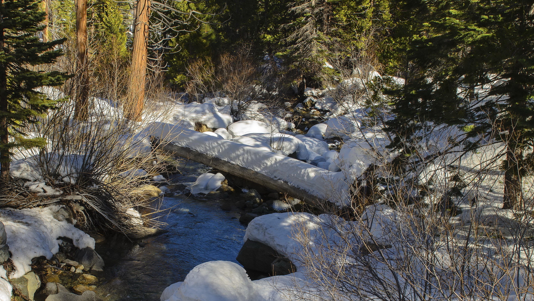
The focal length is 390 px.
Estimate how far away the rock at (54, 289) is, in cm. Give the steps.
Edge pixels: (43, 292), (67, 289)
True size ≈ 34.8 cm
Size in pixels = √((67 - 43)² + (292 - 289)²) = 24 px
Distance = focal length × true size / size in pixels = 390 × 34.8 / 24 = 565.5 cm
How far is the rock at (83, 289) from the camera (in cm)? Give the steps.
Edge pixels: (74, 291), (96, 286)
True size ≈ 33.8 cm
Size in pixels = √((96 - 74)² + (291 - 286)²) = 23 px
Distance = focal length × true size / size in pixels = 390 × 33.8 / 23 = 573.1 cm
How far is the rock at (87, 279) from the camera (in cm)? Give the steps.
Edge pixels: (77, 278), (98, 281)
True size ≈ 32.4 cm
Size in pixels = √((98 - 77)² + (281 - 278)²) = 21 px
Distance = focal length × true size / size in pixels = 390 × 32.4 / 21 = 601.7 cm
